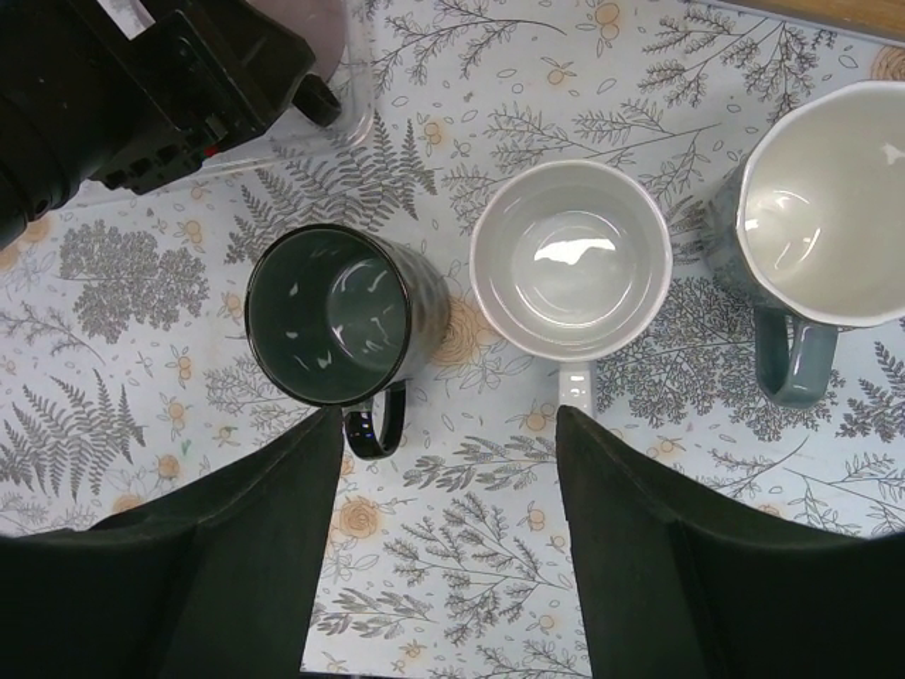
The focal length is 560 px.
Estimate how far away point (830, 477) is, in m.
0.304
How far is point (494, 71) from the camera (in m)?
0.326
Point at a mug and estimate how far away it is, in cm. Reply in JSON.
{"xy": [347, 310], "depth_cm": 35.3}
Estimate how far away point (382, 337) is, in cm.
35.0
